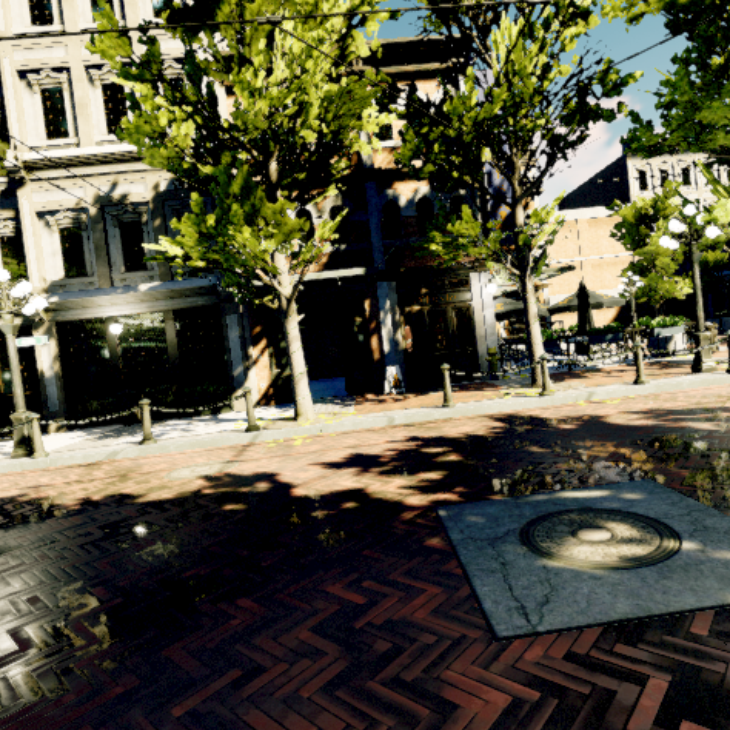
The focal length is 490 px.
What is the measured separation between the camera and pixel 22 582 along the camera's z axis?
4131mm

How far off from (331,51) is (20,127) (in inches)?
370

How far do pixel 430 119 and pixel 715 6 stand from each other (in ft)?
20.4

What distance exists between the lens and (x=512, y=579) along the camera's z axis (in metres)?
3.07

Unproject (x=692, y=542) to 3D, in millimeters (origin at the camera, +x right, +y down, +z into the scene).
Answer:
(2208, 1196, 3224)

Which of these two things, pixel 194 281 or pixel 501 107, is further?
pixel 194 281

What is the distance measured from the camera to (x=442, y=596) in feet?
9.91

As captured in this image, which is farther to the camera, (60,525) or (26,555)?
(60,525)

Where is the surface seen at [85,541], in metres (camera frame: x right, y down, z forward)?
(-2.69, 1.70, 4.94)

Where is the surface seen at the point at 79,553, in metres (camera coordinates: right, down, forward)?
(-2.57, 1.70, 4.63)

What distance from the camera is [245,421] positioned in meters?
11.5

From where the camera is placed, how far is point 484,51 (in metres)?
10.4

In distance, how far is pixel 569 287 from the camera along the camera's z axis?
33.3 m

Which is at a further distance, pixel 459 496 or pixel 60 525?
pixel 60 525

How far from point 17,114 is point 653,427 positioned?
54.7ft

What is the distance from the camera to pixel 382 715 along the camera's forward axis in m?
2.14

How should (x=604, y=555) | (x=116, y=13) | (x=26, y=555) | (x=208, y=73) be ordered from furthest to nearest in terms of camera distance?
1. (x=116, y=13)
2. (x=208, y=73)
3. (x=26, y=555)
4. (x=604, y=555)

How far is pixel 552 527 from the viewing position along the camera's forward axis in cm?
377

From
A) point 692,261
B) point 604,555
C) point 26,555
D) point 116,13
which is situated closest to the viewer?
point 604,555

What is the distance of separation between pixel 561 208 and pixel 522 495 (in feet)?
162

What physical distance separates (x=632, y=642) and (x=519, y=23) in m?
11.0

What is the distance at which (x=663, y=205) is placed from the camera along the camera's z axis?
81.0ft

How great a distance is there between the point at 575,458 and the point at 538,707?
399 cm
